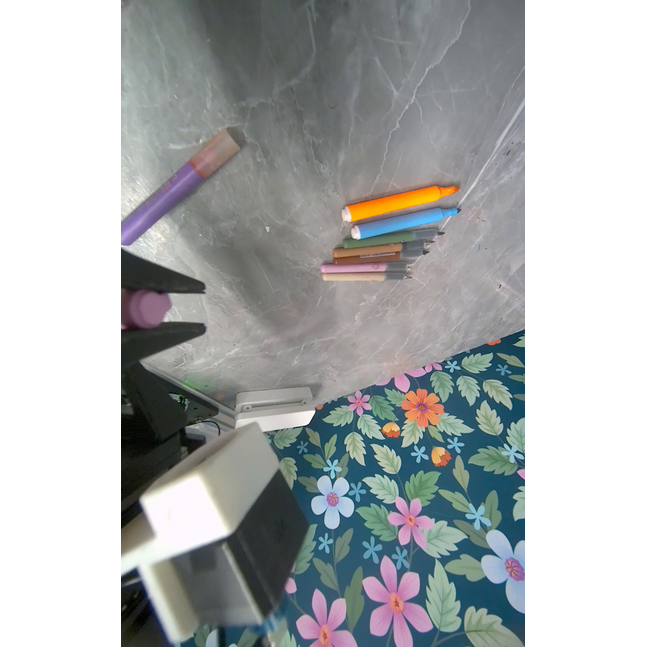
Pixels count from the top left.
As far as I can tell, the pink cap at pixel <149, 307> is 2.5 in from the camera.
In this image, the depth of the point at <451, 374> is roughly 23.0 in.
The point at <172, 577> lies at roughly 2.7 in from the camera.
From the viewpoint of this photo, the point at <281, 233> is 9.5 in away.
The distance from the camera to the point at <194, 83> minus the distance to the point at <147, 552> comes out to 3.3 in.
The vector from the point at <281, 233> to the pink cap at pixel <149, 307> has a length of 7.6 in.
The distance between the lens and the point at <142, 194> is 7.5 in.
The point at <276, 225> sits 9.2 in from the camera.
